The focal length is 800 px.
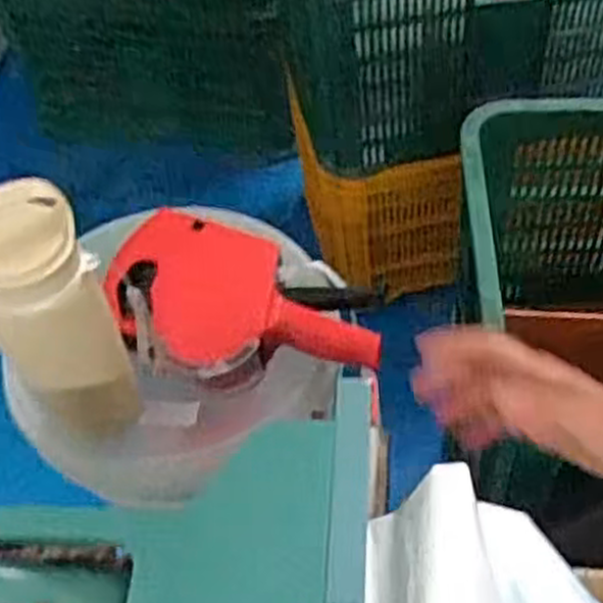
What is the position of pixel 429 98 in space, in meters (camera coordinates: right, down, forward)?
(0.179, -0.274, 1.097)

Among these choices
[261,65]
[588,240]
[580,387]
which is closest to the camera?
[580,387]

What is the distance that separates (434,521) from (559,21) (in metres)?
0.862

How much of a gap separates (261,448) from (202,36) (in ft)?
3.890

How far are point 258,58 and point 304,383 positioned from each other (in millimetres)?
972

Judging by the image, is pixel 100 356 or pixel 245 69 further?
pixel 245 69

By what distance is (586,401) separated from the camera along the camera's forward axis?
41.7cm

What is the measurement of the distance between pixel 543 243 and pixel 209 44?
2.618 ft

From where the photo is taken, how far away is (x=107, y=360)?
1.854 ft

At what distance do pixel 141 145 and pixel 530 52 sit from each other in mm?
834

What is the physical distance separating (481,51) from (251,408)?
0.632m

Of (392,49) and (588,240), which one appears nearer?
(588,240)

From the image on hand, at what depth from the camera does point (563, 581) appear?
0.361m

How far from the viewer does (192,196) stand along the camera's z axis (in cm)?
171.6

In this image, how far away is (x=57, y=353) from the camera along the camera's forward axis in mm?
542

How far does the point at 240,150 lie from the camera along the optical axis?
165.7cm

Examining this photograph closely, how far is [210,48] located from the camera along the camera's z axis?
4.842ft

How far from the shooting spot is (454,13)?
38.94 inches

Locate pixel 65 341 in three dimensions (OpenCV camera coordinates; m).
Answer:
(-0.139, 0.027, 0.540)

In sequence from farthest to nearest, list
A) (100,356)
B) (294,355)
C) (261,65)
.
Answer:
(261,65)
(294,355)
(100,356)

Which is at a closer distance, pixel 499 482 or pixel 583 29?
pixel 499 482

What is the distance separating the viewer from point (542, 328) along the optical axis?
770 millimetres

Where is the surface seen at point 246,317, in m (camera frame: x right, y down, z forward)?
(-0.037, 0.014, 0.643)
